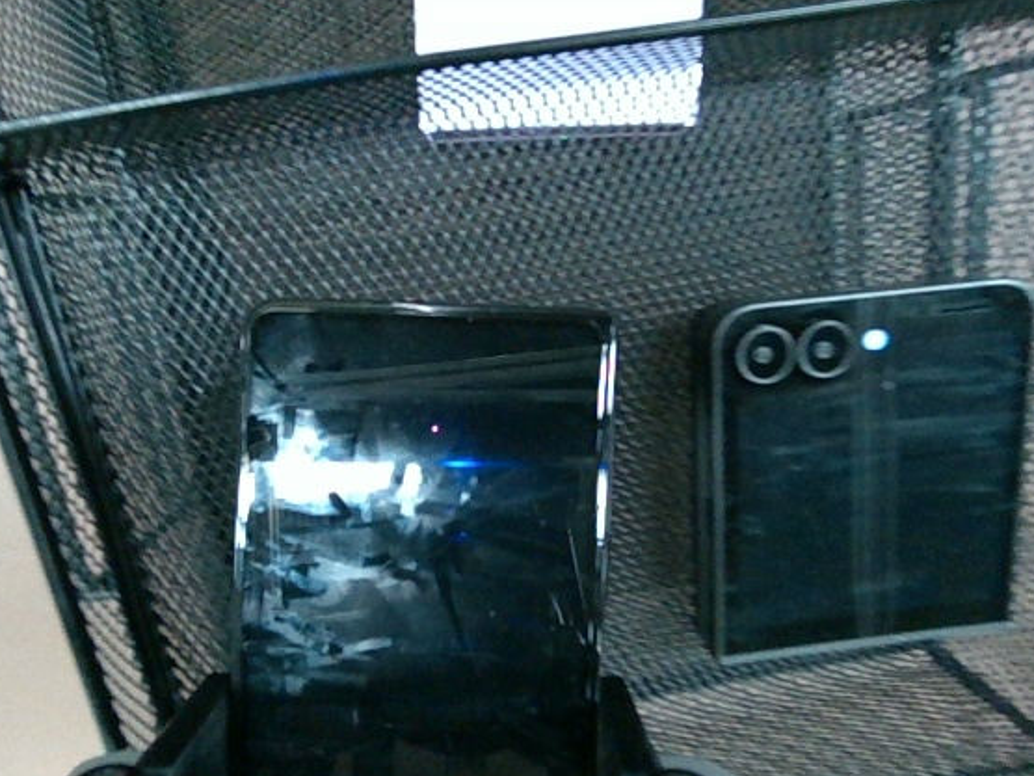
width check, the black phone at (861, 415) vs 0.1 m: is it wider
(yes/no)
Answer:
No.
Camera-to-black phone at (861, 415) range (metres)? Use a full sentence.
Answer:
The black phone at (861, 415) appears at a camera distance of 0.154 m.
